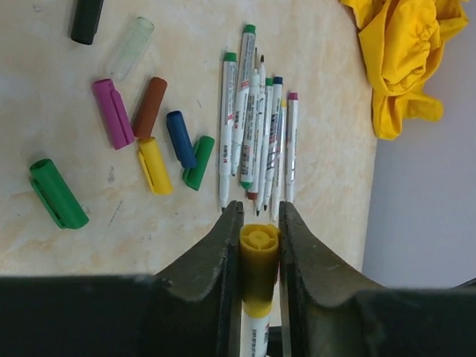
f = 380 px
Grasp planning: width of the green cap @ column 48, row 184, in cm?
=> Maybe 1.4 centimetres.
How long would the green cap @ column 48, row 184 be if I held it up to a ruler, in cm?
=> close to 4.1 centimetres
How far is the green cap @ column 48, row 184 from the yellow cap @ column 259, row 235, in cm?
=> Around 13.0 centimetres.
